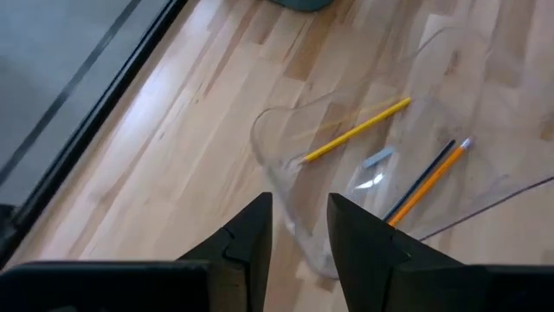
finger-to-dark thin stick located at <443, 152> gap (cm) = 30.5
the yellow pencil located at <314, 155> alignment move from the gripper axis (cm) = right by 3.5 / down by 6.6
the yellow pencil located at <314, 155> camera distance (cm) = 36.6
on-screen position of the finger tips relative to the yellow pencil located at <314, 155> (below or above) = below
